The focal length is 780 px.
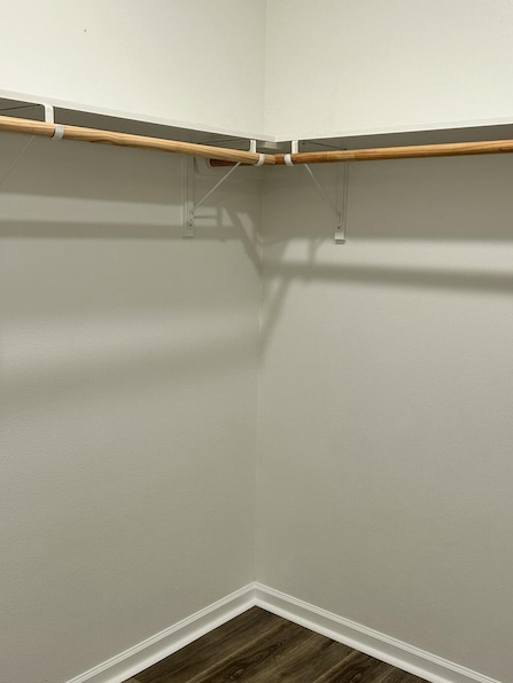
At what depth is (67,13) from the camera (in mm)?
2173

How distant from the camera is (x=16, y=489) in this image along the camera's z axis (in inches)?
85.2

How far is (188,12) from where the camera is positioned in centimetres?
253

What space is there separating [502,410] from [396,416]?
0.37 meters

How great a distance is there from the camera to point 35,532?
222cm

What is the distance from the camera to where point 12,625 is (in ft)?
7.16

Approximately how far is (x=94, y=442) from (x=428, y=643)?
1.30m

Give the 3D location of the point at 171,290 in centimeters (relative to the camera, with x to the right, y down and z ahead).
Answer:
(-28, -17, 257)

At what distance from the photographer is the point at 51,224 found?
7.18ft

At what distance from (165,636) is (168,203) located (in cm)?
147

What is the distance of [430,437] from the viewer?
2.52 metres

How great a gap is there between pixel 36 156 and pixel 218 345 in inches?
37.2

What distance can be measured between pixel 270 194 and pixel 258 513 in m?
1.22

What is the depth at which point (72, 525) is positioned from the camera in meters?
2.33

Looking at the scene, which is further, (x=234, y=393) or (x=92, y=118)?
(x=234, y=393)

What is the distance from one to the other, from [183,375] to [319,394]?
1.66ft

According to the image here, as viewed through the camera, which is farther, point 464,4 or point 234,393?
point 234,393

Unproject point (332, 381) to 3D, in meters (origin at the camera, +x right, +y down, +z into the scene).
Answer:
(0.27, 0.14, 2.76)

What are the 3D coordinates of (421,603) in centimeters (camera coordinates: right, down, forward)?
(55, 88, 259)

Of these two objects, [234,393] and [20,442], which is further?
[234,393]

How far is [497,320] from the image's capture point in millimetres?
2343
